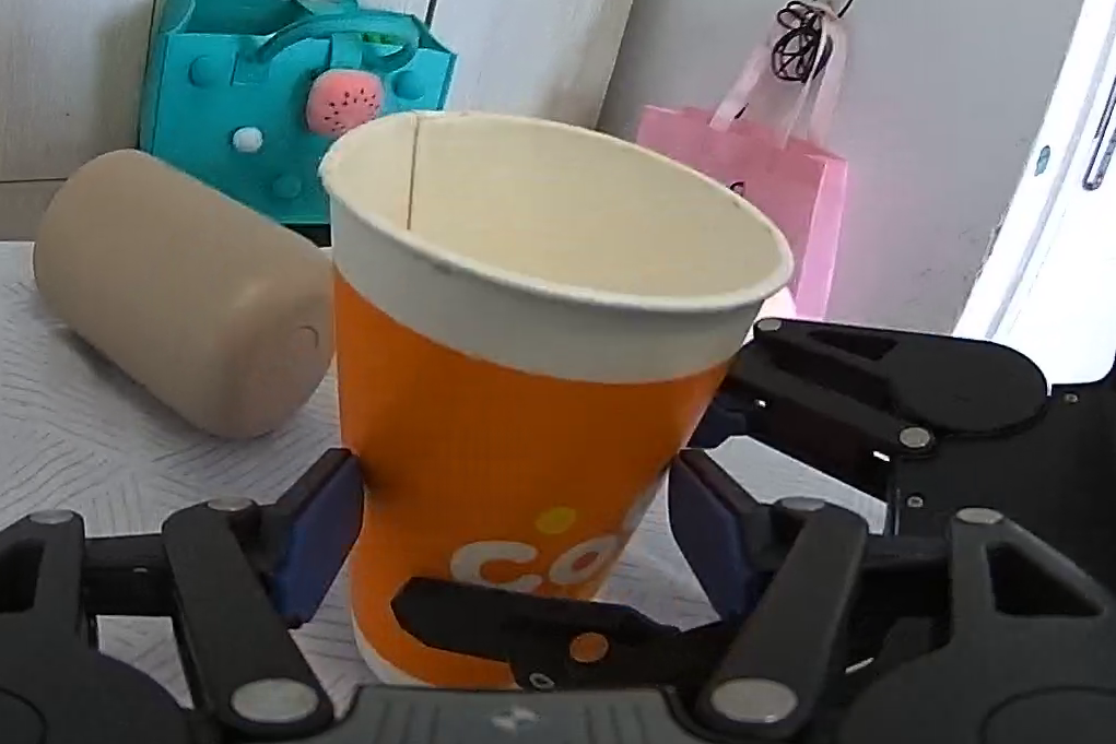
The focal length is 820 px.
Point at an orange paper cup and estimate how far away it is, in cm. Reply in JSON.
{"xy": [550, 297], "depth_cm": 11.3}
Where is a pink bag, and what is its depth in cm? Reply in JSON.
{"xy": [774, 160], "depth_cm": 91.4}
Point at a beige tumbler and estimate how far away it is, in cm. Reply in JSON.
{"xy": [179, 283], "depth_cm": 24.8}
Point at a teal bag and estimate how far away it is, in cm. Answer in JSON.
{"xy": [234, 66], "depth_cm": 67.5}
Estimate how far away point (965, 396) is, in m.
0.170
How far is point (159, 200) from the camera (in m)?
0.269
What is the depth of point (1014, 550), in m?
0.081
